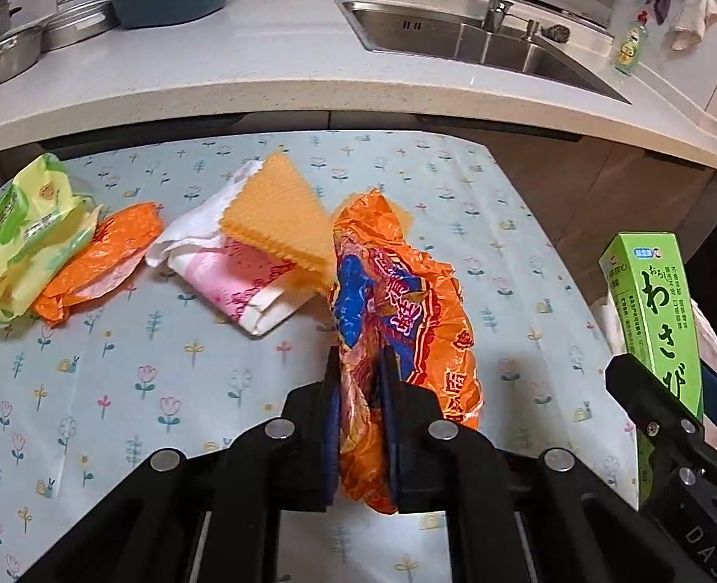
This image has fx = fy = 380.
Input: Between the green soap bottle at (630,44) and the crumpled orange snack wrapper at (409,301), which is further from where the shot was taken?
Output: The green soap bottle is farther.
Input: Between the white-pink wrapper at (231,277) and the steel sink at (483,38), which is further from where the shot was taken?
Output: The steel sink is farther.
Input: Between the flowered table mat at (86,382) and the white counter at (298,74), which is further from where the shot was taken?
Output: The white counter is farther.
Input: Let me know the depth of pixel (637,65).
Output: Depth: 78.0 cm.
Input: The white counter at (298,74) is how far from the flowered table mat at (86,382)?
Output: About 37.6 cm, straight-line.
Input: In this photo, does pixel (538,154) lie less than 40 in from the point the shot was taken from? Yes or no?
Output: Yes.
